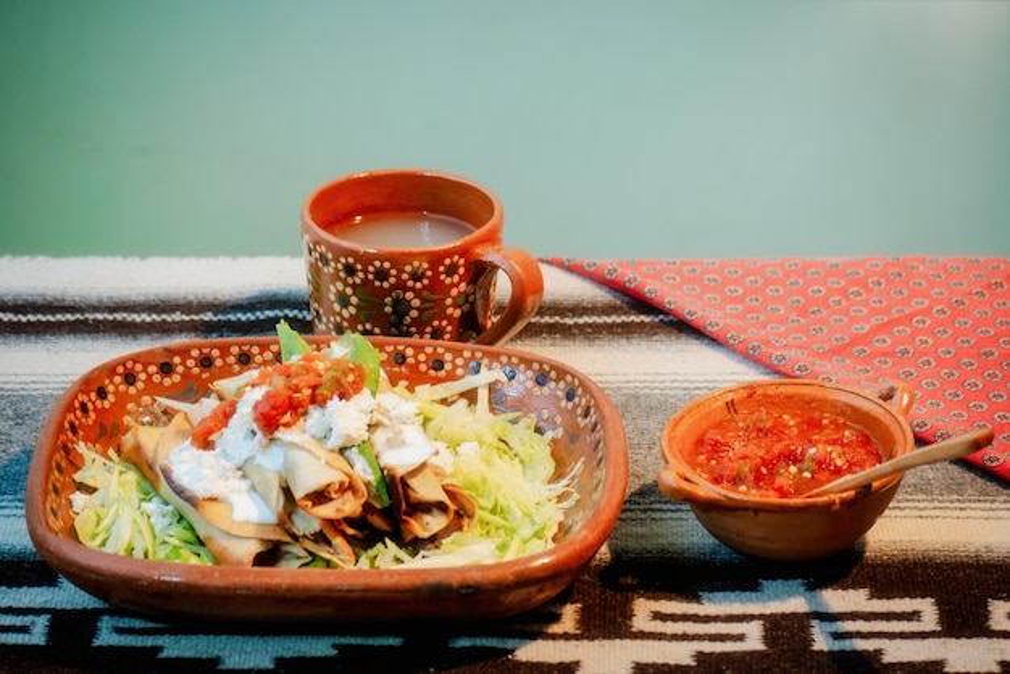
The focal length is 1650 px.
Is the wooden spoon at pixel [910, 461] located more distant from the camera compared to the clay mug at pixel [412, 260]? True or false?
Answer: False
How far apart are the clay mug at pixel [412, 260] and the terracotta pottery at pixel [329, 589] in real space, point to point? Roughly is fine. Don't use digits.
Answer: Two hundred twenty millimetres
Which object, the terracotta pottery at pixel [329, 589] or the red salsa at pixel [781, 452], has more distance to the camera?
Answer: The red salsa
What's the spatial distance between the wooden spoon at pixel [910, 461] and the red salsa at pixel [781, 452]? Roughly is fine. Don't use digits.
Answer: Seventy-eight millimetres
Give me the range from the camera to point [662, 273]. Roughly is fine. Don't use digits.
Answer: One thousand eight millimetres
